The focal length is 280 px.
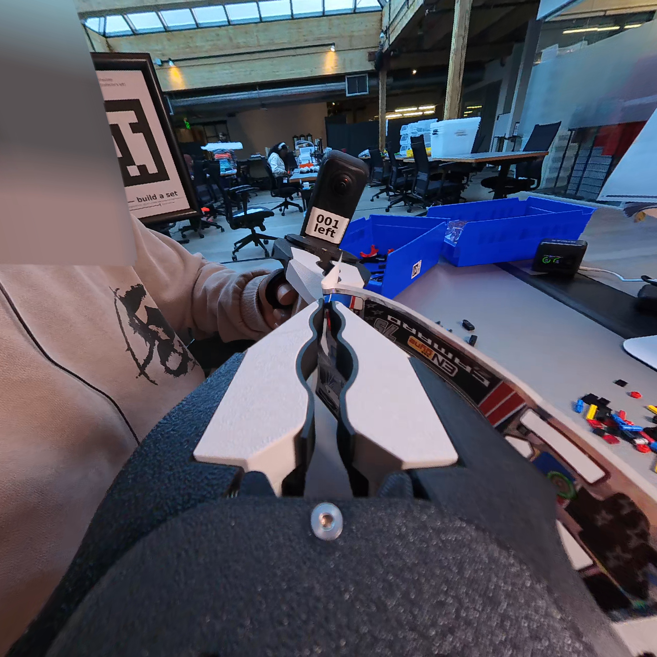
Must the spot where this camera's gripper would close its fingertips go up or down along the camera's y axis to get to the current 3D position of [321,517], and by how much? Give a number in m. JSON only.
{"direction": "down", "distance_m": 0.050}

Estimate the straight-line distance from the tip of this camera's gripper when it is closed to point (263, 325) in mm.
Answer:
192

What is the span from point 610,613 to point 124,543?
14.5 centimetres

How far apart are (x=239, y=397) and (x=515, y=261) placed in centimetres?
74.6

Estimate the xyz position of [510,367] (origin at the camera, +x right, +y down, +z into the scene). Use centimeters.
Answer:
(23.0, 5.0, 34.9)

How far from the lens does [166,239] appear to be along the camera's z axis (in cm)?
40.1

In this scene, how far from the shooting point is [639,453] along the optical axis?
24.3cm

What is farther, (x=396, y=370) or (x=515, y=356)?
(x=515, y=356)

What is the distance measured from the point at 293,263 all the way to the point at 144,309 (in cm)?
22.5

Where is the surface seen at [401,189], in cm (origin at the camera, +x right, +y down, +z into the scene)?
(117.4, -223.5, 442.9)

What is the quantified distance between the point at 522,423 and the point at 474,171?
13.014 ft

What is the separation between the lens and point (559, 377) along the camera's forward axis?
12.90 inches

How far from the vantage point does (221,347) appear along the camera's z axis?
0.42 meters

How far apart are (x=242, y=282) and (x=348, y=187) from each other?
0.19 m

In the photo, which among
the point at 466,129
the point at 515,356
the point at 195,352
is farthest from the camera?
the point at 466,129

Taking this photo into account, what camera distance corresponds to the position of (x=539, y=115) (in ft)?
14.69

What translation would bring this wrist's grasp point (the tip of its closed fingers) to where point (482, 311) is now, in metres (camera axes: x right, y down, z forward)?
(0.262, -0.014, 0.315)

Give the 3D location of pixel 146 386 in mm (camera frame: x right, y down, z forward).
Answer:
(-183, 58, 278)

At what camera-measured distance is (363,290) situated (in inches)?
5.99

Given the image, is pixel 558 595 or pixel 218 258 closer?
pixel 558 595

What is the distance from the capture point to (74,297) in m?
0.24

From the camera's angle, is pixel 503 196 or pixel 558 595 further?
pixel 503 196

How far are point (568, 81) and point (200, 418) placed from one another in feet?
20.89

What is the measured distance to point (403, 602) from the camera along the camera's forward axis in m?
0.04

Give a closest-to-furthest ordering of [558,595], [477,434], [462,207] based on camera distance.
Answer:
1. [558,595]
2. [477,434]
3. [462,207]

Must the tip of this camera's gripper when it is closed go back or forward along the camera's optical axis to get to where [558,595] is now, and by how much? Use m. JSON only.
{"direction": "back", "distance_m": 0.109}

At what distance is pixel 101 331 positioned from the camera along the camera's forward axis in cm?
25.2
